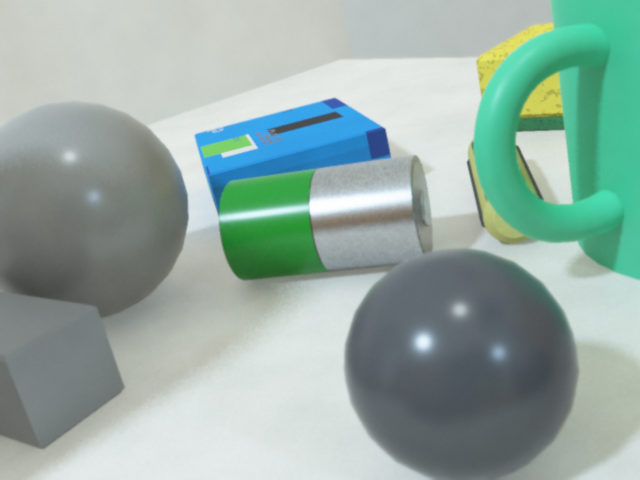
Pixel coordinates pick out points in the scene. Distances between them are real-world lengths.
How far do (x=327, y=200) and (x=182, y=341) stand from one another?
0.059 metres

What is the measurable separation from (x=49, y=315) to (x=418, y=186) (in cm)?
11.1

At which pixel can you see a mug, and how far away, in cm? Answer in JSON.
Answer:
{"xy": [588, 126], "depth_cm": 20.8}

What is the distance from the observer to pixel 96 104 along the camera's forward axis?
0.249m

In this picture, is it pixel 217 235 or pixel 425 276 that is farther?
pixel 217 235

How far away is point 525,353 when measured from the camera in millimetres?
131

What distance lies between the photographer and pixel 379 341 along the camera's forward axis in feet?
0.450

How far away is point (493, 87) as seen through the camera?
186mm

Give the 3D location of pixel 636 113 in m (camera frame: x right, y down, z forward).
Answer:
(0.075, -0.030, 0.192)

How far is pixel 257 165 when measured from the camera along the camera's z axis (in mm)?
304

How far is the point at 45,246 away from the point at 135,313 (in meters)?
0.046

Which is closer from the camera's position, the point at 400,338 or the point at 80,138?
the point at 400,338

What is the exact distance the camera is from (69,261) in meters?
0.227

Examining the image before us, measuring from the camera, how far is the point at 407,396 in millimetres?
132

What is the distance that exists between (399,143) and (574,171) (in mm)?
166

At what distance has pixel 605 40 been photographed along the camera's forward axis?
0.190 m

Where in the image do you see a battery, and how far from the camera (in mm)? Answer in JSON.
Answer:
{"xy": [326, 219], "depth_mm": 238}

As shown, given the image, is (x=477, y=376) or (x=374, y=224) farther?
(x=374, y=224)

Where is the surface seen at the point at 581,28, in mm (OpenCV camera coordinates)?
(61, -50, 189)
